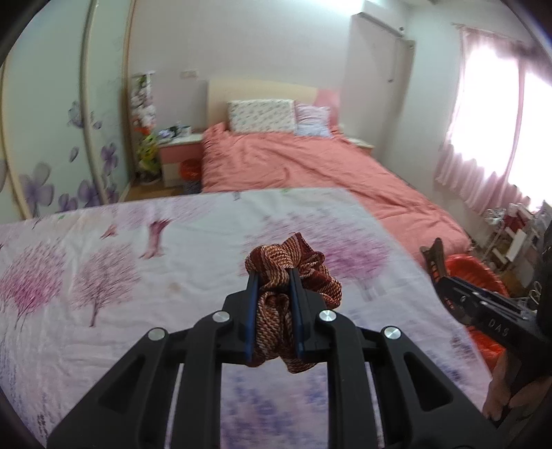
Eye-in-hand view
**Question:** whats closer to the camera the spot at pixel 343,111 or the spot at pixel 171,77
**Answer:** The spot at pixel 171,77

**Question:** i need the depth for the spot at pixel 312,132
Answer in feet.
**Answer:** 6.5 feet

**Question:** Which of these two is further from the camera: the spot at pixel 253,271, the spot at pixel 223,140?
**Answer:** The spot at pixel 223,140

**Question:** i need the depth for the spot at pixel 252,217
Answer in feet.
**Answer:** 1.2 feet

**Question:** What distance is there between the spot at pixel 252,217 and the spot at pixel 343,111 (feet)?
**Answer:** 8.2 feet

